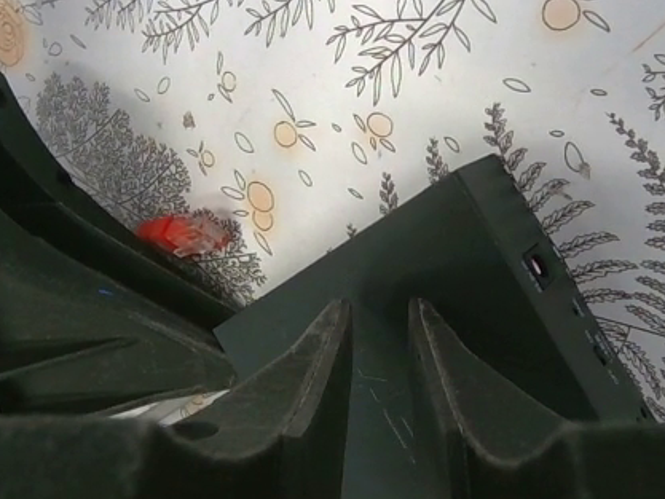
### distance from camera to the surface at x=244, y=43?
A: 0.191 m B: 0.109 m
A

### Along the viewing direction, how far away is the surface at x=445, y=35?
A: 0.072 m B: 0.689 m C: 0.325 m D: 0.153 m
D

### hey which is further back, the surface at x=300, y=440 or the surface at x=627, y=34
A: the surface at x=627, y=34 B: the surface at x=300, y=440
A

